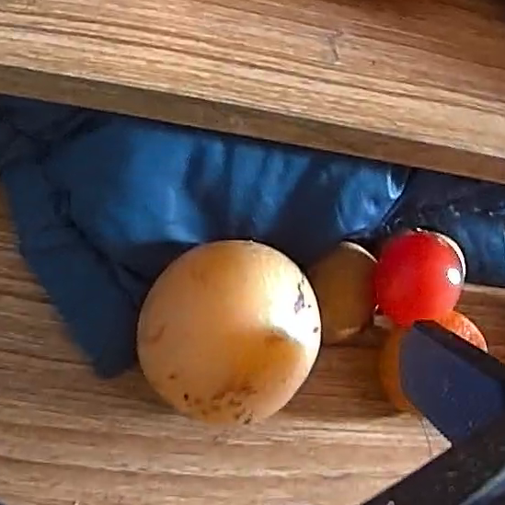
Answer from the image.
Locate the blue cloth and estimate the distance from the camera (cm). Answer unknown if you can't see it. (177, 196), 17.3cm
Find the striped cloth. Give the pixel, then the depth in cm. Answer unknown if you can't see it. unknown
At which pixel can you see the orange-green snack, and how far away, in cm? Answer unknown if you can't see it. unknown
